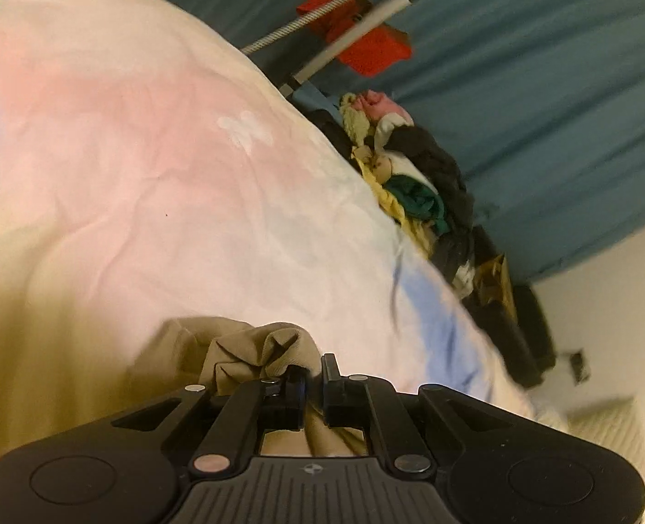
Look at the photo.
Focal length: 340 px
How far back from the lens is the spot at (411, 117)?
55.0 inches

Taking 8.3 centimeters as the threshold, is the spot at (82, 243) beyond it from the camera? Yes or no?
yes

